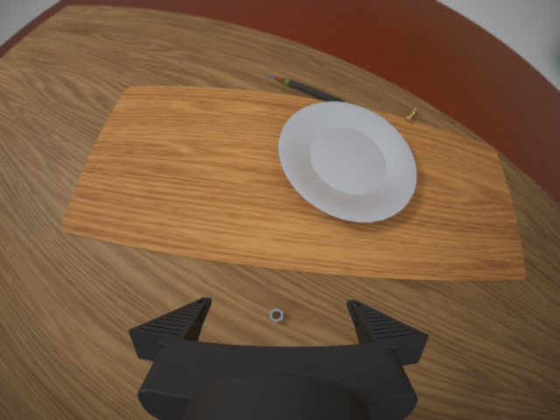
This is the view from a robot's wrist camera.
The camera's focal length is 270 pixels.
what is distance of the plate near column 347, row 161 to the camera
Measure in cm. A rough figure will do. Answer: 34 cm
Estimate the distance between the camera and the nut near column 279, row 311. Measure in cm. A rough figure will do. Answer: 25 cm
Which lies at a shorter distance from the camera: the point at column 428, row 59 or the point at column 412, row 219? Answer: the point at column 412, row 219
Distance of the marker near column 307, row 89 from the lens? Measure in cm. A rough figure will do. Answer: 38 cm
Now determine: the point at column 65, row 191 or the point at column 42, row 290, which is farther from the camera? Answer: the point at column 65, row 191
